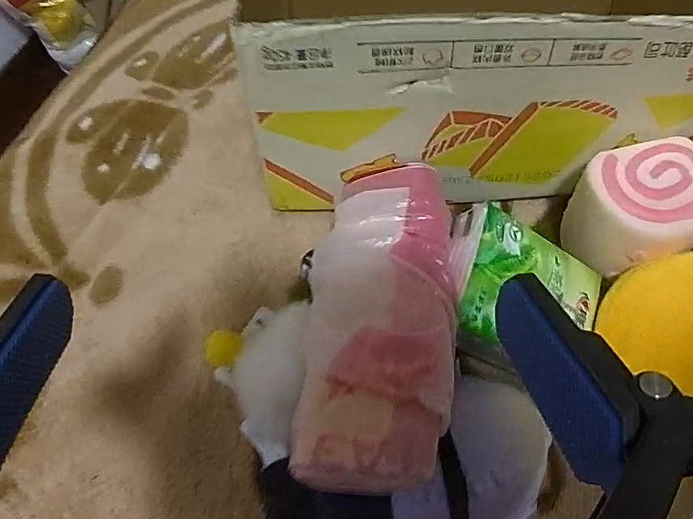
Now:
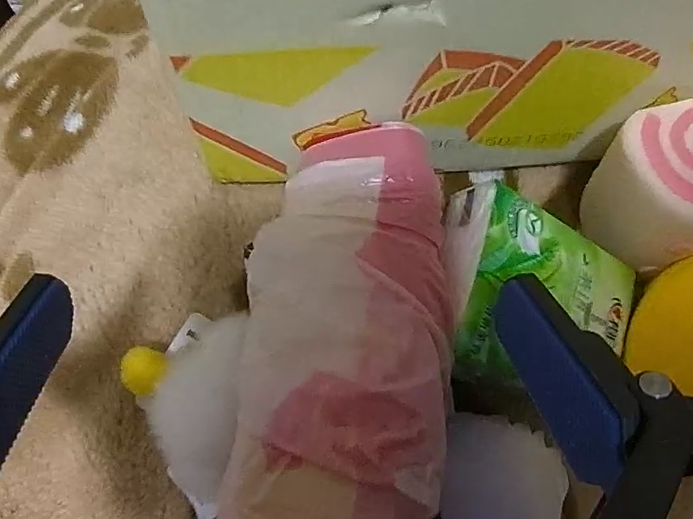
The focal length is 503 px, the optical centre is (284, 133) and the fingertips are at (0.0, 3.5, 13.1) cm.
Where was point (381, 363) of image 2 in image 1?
[408, 320]
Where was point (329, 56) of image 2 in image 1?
[371, 115]
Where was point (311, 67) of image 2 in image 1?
[358, 123]
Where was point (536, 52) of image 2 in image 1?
[519, 111]
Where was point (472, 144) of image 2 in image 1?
[474, 180]
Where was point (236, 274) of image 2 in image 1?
[292, 279]
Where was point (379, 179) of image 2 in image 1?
[405, 203]
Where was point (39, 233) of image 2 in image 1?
[123, 249]
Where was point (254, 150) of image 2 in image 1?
[310, 184]
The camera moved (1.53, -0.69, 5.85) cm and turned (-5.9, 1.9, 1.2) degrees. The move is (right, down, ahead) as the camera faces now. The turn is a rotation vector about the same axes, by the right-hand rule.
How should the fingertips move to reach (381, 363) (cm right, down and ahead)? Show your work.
Same point in image 1: (408, 320)
Lens distortion: large, but it mostly cancels out here
Without the rotation = (408, 320) rotated by (5.9, -1.9, -1.2) degrees = (390, 260)
Parallax in y = 260 - 363 = -103 px
Pixels from centre = 260 - 133 = 127 px
Depth = (focal length × move down - pixels from centre × move ahead) / parallax = (503 × (-0.69) - 127 × 5.85) / (-103) = (-347.07 - 742.95) / (-103) = -1090.02 / (-103) = 10.6 cm
Right of the camera ≈ 2.2 cm
Down from the camera ≈ 5.3 cm
From the fingertips = (right, down, depth) - fingertips = (2.2, 5.3, 10.6) - (0.0, 3.5, 13.1) = (2.2, 1.8, -2.5) cm
If I closed now, would that point be between the fingertips? maybe
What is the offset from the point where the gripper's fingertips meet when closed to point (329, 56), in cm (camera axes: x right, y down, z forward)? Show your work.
Same point in image 1: (371, 115)
Lens distortion: small
Without the rotation = (371, 115) rotated by (5.9, -1.9, -1.2) degrees = (354, 61)
Parallax in x = 354 - 329 = 25 px
Pixels from centre = 354 - 284 = 70 px
Depth = (focal length × move right - pixels from centre × move ahead) / parallax = (503 × 1.53 - 70 × 5.85) / 25 = (769.59 - 409.5) / 25 = 360.09 / 25 = 14.4 cm
Right of the camera = (x - centre x) × depth / focal length = (329 - 284) × 14.4 / 503 = 1.3 cm
Down from the camera = (y - centre y) × depth / focal length = (56 - 133) × 14.4 / 503 = -2.2 cm
From the fingertips = (right, down, depth) - fingertips = (1.3, -2.2, 14.4) - (0.0, 3.5, 13.1) = (1.3, -5.7, 1.3) cm
If I closed now, would that point be between the fingertips? no
